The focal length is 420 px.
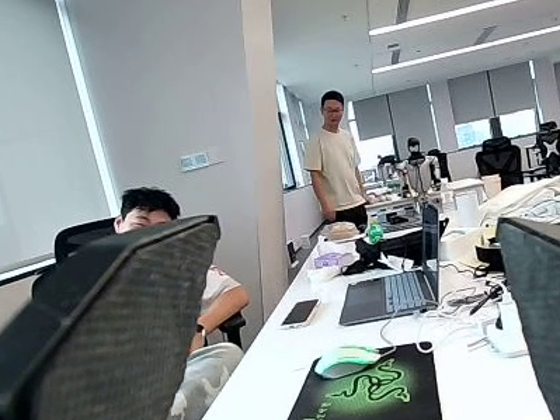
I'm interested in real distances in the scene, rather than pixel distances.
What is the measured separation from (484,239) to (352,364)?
82.1cm

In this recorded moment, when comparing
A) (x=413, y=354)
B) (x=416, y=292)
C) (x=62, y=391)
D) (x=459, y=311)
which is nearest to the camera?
(x=62, y=391)

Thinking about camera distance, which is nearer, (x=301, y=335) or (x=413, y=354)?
(x=413, y=354)

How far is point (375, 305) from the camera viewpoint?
1074 mm

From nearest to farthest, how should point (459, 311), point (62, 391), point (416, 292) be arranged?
point (62, 391) < point (459, 311) < point (416, 292)

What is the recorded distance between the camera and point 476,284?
104.0 centimetres

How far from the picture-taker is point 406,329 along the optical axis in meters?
0.900

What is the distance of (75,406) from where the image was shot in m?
0.063

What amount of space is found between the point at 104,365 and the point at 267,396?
78.3cm

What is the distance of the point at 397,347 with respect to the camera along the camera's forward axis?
82.6 cm

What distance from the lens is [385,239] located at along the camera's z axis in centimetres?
141.2

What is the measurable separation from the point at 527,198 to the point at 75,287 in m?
1.780

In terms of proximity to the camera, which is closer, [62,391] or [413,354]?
[62,391]

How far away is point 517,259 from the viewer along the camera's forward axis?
7.9cm

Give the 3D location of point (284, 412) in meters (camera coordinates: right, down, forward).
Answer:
(0.010, 0.333, 0.718)

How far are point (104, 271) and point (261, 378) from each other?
2.822ft

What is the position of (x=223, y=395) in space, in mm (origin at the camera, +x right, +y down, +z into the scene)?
(-101, 351, 845)

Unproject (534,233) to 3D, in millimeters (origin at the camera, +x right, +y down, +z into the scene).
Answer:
(47, 5, 72)

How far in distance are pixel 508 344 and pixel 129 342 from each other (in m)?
0.759

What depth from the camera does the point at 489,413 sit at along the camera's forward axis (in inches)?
21.64

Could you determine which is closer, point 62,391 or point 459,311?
point 62,391

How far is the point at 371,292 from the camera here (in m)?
1.183

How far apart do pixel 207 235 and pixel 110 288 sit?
0.096ft
